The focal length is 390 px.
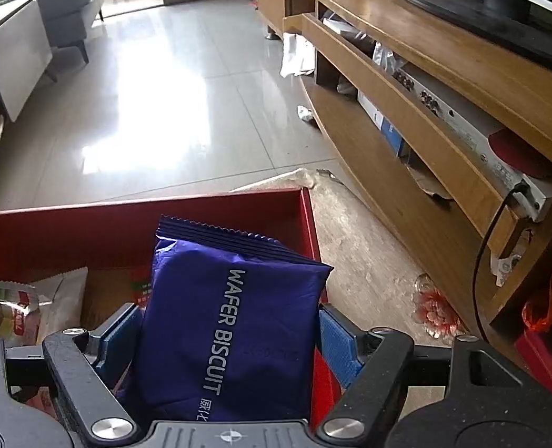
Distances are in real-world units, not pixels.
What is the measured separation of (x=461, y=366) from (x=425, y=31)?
0.509m

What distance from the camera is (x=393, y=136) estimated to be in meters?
0.677

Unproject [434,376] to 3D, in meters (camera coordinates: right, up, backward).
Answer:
(0.040, -0.037, -0.087)

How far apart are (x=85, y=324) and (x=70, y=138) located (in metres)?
0.896

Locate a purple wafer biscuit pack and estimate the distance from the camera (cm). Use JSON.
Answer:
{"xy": [232, 325], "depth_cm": 12.7}

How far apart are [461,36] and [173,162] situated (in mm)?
667

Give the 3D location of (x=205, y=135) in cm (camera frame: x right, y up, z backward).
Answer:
(-17.6, 22.5, -96.8)

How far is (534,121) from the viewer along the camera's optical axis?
28.4 cm

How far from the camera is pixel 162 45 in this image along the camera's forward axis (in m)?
1.520

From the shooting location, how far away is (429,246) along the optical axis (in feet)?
1.745

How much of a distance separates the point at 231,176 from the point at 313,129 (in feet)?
0.880

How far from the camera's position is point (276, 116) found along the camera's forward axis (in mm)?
1024

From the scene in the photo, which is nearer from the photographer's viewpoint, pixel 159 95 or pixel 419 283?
pixel 419 283

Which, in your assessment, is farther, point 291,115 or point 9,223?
point 291,115

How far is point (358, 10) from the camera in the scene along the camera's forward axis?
52.7 centimetres

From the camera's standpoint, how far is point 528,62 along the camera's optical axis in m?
0.408

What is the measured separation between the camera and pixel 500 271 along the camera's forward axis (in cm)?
49.0

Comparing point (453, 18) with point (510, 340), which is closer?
point (510, 340)
